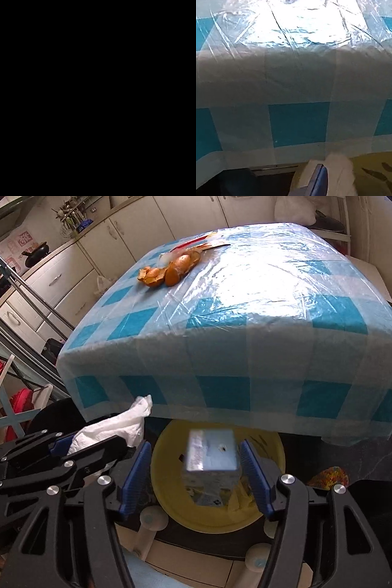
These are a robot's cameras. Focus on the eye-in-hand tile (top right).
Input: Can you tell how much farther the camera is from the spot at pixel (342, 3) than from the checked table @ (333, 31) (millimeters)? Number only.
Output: 35
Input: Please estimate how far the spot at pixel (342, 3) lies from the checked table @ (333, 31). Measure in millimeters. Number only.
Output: 58
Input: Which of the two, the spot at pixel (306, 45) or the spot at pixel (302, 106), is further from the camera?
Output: spot at pixel (302, 106)
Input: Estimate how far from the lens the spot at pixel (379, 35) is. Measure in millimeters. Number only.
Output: 176
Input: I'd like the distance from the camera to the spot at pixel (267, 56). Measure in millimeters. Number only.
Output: 163
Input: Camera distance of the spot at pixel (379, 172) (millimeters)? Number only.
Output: 379
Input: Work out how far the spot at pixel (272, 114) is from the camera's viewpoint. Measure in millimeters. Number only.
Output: 195
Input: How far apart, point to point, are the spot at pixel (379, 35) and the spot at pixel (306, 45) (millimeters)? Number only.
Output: 65
